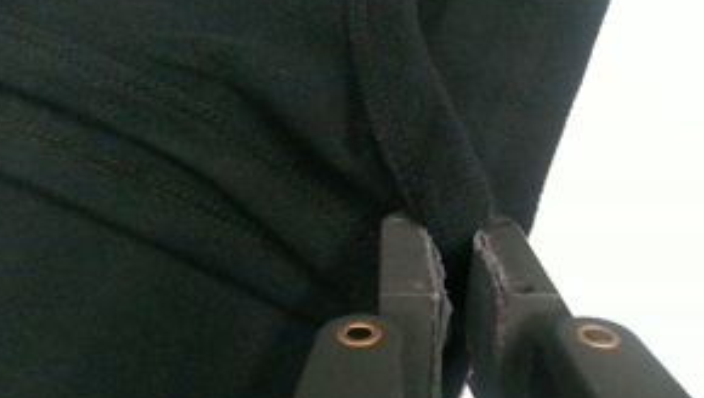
(1) Pick the farther one: point 447,253 or the black T-shirt @ 125,146.
Solution: the black T-shirt @ 125,146
(2) Is the separation between point 69,86 and the camera under 3in?
Solution: no
(3) Does point 700,336 fall at a range of less than 3in from the camera?
Solution: no
